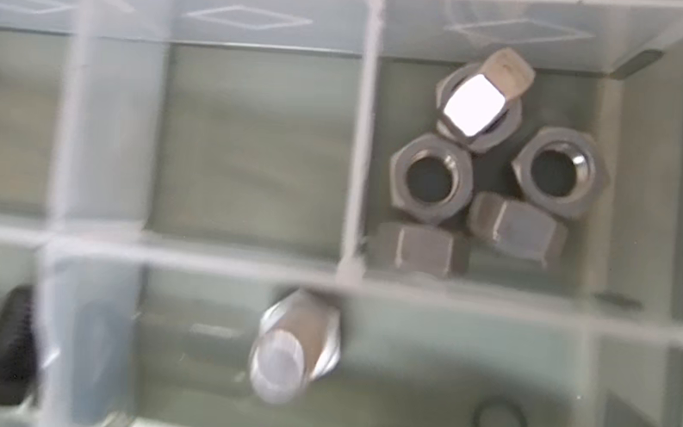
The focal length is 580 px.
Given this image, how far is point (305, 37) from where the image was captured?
169 millimetres

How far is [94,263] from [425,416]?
10.7cm

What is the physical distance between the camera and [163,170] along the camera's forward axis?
0.188 meters

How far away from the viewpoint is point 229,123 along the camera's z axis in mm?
187

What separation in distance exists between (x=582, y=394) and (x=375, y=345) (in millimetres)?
60

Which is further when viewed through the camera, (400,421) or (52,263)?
(400,421)

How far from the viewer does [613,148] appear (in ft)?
0.585

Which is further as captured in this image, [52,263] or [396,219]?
[396,219]

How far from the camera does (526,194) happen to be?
17.1cm

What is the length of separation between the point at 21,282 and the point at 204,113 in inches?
3.34

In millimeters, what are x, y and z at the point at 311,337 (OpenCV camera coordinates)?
(-10, 34, 172)

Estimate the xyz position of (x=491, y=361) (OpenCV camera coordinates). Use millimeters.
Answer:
(43, 41, 182)

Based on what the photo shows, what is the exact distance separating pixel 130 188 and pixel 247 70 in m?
0.052

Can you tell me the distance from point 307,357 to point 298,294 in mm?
20

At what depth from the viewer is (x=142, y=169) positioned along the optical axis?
0.591ft

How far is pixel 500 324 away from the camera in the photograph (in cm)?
18.2

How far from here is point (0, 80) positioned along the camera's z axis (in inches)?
7.54

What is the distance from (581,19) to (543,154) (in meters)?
0.044

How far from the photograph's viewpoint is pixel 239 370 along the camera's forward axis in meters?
0.185

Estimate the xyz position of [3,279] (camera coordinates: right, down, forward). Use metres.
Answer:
(-0.119, 0.021, 0.190)

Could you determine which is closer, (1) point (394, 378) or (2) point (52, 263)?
(2) point (52, 263)
